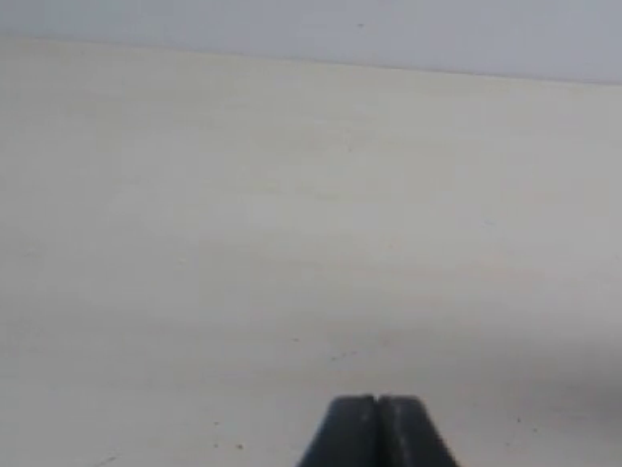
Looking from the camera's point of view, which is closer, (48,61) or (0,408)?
(0,408)

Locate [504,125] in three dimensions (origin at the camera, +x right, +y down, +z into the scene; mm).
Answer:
(144, -80, 582)

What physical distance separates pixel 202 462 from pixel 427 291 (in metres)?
0.154

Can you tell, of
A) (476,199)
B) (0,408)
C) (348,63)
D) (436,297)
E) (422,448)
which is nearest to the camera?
(422,448)

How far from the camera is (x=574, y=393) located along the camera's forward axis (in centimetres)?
36.0

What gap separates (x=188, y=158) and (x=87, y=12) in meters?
0.211

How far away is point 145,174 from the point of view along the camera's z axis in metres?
0.512

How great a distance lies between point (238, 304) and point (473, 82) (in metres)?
0.330

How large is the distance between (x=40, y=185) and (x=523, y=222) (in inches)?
11.63

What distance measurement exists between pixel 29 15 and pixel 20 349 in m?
0.381

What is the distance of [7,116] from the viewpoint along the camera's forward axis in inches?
22.40

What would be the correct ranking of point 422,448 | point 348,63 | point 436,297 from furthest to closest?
point 348,63
point 436,297
point 422,448

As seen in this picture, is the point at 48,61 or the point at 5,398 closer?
the point at 5,398

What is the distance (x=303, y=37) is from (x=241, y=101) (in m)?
0.094

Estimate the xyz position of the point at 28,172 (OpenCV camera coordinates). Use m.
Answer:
(-0.175, -0.038, 0.510)

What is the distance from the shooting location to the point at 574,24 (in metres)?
0.623

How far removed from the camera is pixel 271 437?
1.111 ft

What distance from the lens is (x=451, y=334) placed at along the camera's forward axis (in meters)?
0.392

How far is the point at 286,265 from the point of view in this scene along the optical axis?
17.18 inches

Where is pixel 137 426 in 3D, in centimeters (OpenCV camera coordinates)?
(-7.4, 8.2, 34.4)

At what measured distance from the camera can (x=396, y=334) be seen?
1.285 ft

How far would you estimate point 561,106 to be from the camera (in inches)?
24.03

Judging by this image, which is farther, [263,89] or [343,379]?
[263,89]
